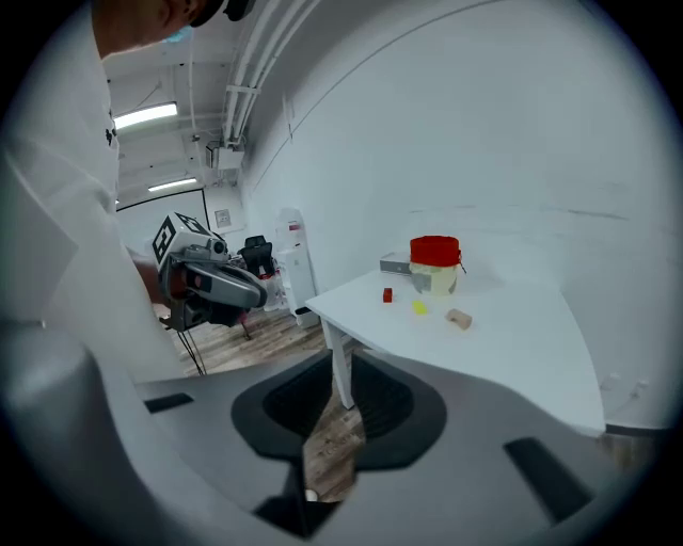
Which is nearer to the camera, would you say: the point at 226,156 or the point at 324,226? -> point at 324,226
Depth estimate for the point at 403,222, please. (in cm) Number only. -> 83.8
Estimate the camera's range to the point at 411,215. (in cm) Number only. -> 79.4
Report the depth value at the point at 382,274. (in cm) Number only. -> 82.5
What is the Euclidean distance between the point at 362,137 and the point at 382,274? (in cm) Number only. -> 87.6
